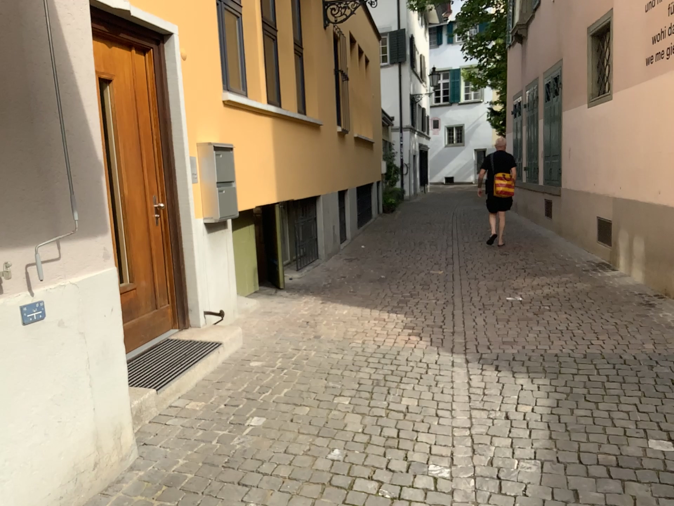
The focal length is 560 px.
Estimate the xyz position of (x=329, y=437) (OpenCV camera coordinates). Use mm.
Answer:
(-12, 1015, 3104)

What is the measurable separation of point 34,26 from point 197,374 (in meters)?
2.36

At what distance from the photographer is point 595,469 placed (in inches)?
105

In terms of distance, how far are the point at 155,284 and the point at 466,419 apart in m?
2.47

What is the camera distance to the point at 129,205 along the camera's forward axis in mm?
4012

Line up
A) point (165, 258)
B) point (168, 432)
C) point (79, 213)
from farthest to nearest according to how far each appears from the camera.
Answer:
point (165, 258), point (168, 432), point (79, 213)

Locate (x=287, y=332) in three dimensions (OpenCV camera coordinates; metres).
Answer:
(-0.39, 0.69, 4.91)

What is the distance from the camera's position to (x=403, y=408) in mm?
3475

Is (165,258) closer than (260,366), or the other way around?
(260,366)

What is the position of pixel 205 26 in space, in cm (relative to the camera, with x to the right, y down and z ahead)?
(-109, -197, 489)

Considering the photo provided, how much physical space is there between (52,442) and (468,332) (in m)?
3.52

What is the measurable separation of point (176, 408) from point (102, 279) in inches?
45.9

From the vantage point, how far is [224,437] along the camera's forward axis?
3.07 metres

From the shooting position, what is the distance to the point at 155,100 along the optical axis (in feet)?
14.1

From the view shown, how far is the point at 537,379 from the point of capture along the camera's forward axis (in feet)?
12.5

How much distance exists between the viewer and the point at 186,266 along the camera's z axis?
180 inches

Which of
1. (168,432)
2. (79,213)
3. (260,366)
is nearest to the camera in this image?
(79,213)

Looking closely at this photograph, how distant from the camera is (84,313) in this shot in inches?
97.8

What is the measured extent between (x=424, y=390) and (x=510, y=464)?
1.00 metres

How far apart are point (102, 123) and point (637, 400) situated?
3795 millimetres

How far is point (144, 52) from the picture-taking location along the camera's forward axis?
13.6ft

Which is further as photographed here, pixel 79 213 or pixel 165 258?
pixel 165 258
